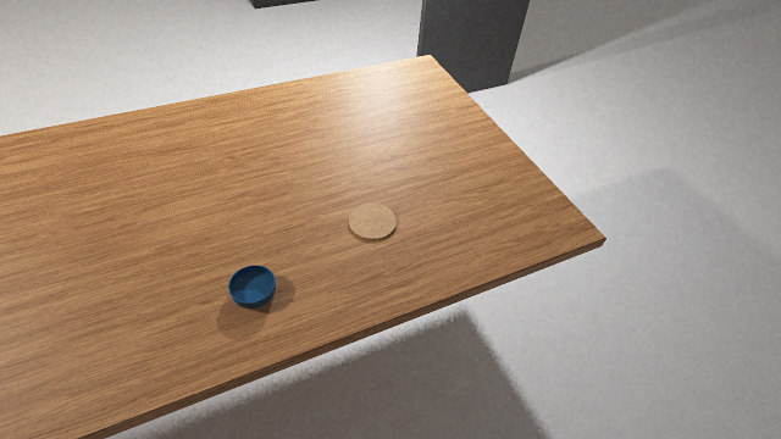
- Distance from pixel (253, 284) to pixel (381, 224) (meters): 0.27 m
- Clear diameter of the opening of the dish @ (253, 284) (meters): 0.08 m
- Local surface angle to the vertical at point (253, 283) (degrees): 90°
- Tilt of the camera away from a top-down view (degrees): 42°
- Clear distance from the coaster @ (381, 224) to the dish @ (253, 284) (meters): 0.18 m
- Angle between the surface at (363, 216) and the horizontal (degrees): 0°
